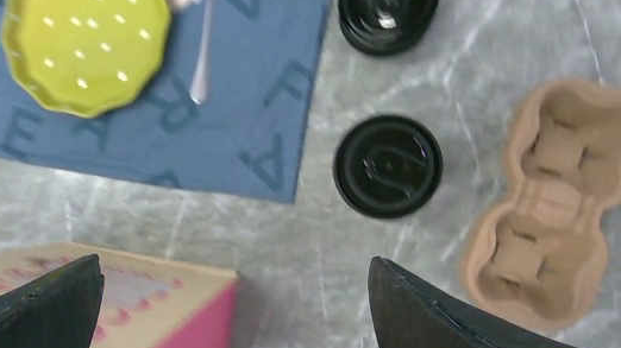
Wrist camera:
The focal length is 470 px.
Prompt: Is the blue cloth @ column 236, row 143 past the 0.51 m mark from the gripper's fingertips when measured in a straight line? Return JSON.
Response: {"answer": false}

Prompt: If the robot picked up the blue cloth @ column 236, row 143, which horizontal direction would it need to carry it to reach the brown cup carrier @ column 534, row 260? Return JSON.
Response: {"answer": "right"}

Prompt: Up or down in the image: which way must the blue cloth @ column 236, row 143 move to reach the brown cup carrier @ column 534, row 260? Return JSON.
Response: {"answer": "down"}

